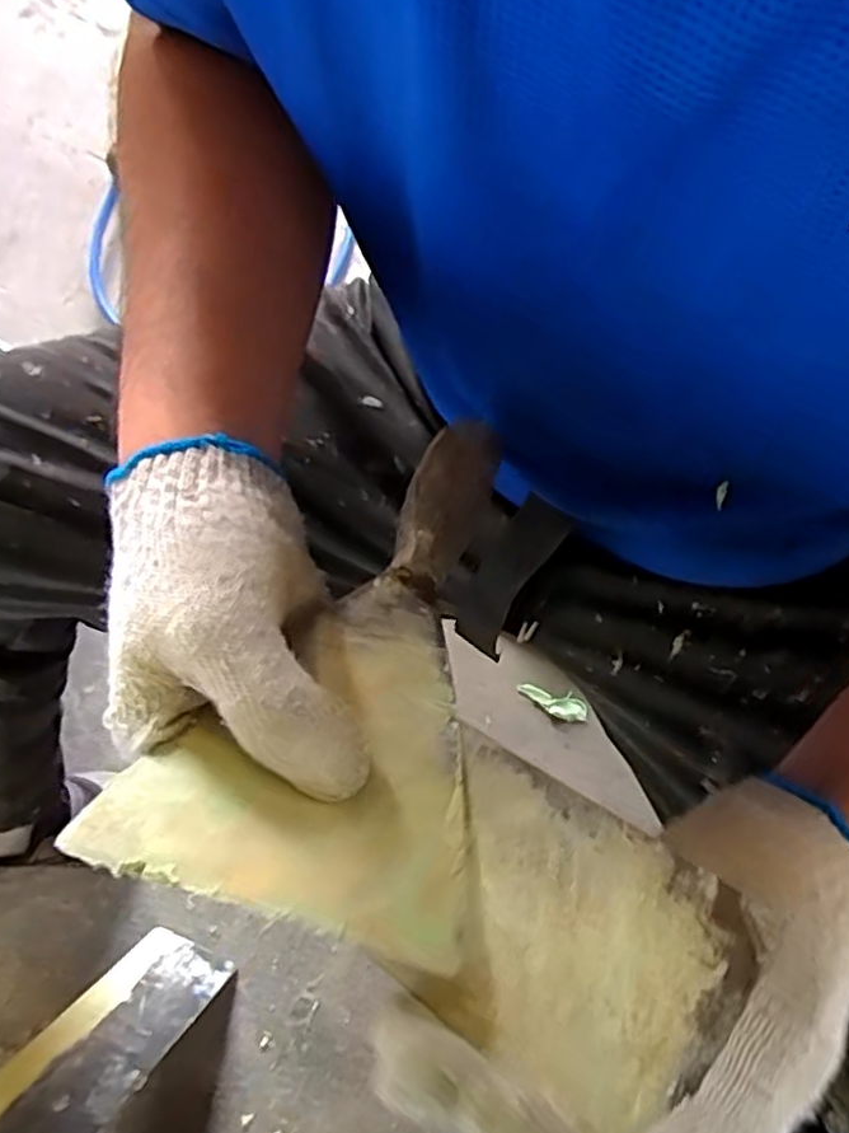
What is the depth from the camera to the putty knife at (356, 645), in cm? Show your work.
Edges: (449, 426), (449, 976)
Physical size across the line of sight ≈ 18.9 cm
Size in the image = 976 - 426 = 550 px
Focal length ≈ 770 px
Depth = focal length * physical size / size in the image = 770 * 18.9 / 550 = 26.5 cm
